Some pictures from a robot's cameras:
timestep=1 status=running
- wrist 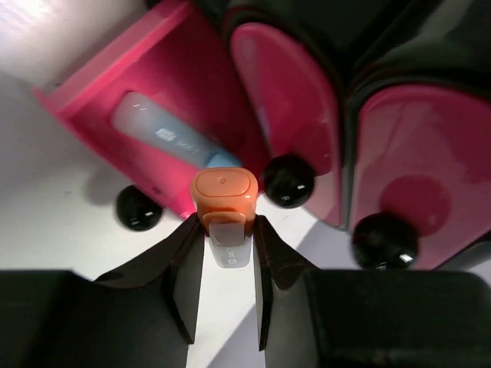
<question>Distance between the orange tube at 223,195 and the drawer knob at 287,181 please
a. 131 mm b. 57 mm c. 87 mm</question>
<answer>b</answer>
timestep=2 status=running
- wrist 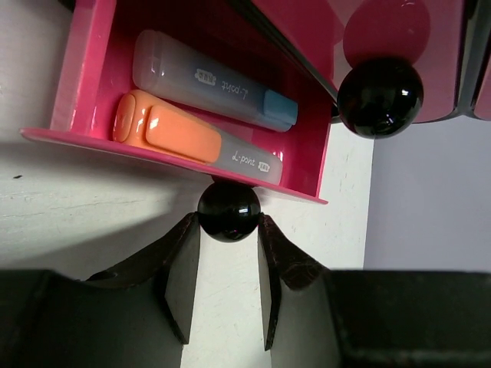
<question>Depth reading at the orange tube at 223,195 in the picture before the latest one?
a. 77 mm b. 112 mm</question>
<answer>b</answer>
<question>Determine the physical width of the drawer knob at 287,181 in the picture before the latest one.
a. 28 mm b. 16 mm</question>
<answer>a</answer>
